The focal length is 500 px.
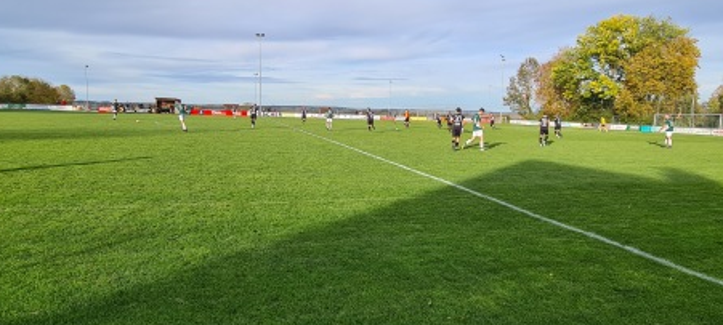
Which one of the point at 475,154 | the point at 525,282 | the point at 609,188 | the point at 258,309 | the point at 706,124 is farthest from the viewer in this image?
the point at 706,124

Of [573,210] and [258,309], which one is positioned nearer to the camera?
[258,309]

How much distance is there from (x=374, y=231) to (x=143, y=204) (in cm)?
395

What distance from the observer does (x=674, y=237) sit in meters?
6.64

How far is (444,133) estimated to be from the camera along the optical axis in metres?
36.5

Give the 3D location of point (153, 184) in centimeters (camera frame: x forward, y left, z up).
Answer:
(993, 417, -45)

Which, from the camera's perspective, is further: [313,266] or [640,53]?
[640,53]

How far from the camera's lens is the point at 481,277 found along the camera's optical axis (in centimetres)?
489

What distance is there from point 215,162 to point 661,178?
11.9 metres

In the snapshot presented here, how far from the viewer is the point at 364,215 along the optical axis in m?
7.65

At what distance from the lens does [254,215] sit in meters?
7.46

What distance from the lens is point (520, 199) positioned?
365 inches

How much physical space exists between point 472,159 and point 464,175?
14.8 ft

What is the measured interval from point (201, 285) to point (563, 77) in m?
70.7

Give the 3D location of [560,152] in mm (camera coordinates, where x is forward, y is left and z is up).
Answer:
(20378, -8119, 400)

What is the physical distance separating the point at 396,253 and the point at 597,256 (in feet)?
7.46

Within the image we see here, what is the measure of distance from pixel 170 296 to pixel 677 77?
66.3 m

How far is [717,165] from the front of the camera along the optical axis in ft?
53.9

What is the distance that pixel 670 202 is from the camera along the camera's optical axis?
9310 mm

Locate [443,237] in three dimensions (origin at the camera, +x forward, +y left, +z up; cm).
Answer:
(638, -104, -96)

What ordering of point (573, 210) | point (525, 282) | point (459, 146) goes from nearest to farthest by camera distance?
point (525, 282), point (573, 210), point (459, 146)

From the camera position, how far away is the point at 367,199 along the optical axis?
29.5 feet

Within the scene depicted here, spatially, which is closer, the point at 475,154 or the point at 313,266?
the point at 313,266
